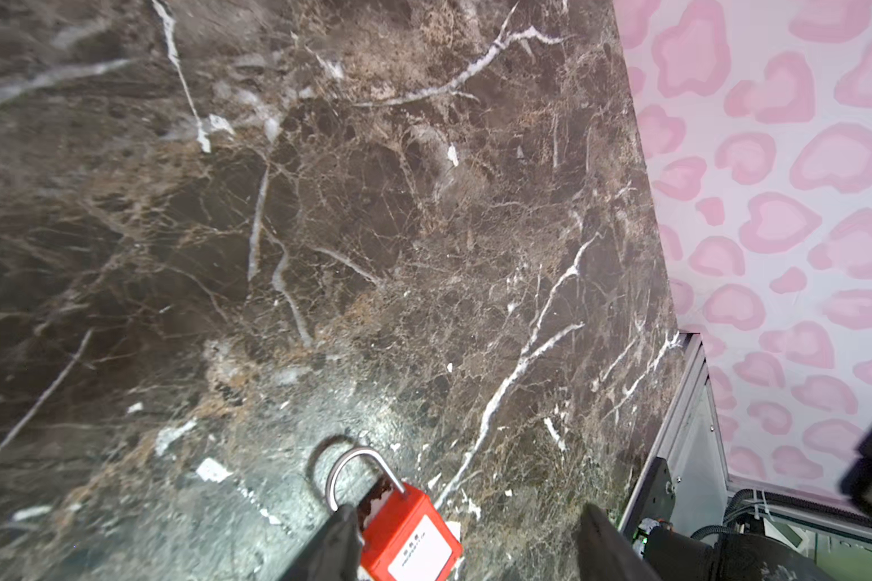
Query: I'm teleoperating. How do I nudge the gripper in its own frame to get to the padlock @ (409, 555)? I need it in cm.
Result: 2.5 centimetres left, 9.2 centimetres down, 5.2 centimetres forward
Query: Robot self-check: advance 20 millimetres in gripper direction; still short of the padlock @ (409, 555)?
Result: yes
